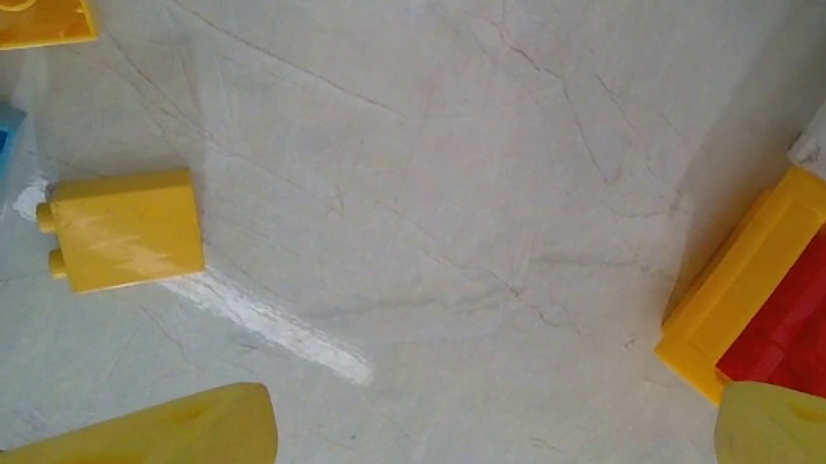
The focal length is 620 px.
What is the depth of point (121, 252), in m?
0.190
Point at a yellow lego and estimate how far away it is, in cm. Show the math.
Position in the image: (127, 230)
Edges: (111, 178), (128, 283)
Size in pixels = sqrt((128 - 111)**2 + (283 - 178)**2) = 106 px
Real size ~ 3.4 cm
Depth = focal length * real size / size in pixels = 620 * 3.4 / 106 = 19.9 cm
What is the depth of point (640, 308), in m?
0.334
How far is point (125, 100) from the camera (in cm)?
19.0
